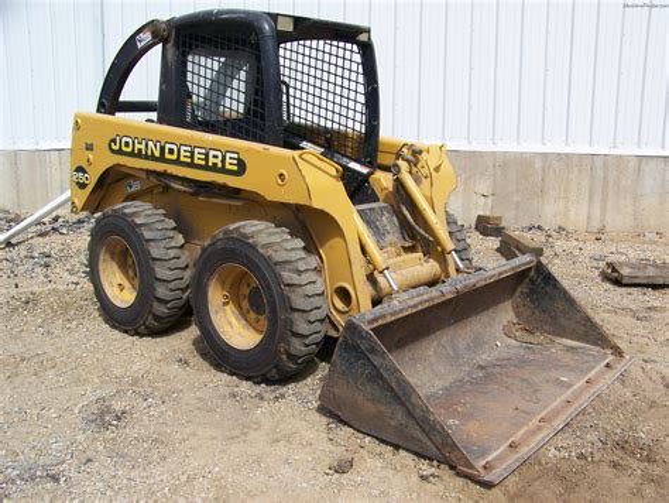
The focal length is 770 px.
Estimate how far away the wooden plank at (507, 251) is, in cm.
746.1
